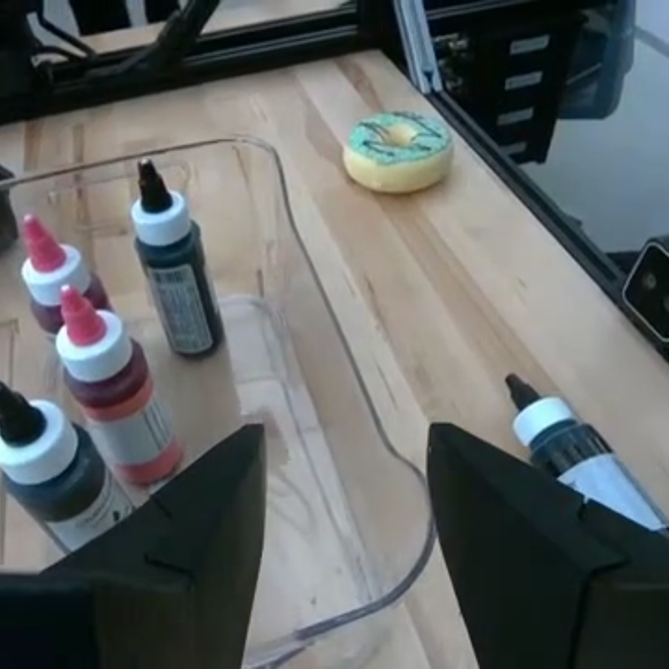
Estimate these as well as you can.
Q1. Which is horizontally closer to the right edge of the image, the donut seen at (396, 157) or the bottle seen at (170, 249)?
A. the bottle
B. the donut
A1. B. the donut

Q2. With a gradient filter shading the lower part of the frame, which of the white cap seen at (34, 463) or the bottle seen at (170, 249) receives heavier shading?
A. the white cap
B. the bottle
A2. A. the white cap

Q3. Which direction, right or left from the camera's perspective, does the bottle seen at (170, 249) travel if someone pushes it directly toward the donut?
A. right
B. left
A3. A. right

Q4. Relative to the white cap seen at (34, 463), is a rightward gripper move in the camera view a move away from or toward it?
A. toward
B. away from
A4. B. away from

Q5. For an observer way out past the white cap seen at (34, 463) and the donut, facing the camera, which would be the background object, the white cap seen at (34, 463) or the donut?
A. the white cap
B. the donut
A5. A. the white cap

